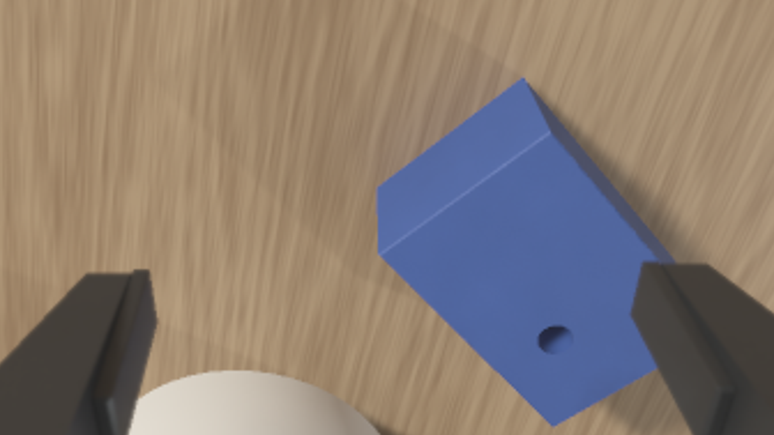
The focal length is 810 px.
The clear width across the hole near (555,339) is 10 mm.
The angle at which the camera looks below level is 60 degrees.
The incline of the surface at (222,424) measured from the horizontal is 84 degrees.
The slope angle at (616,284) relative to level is 0 degrees.
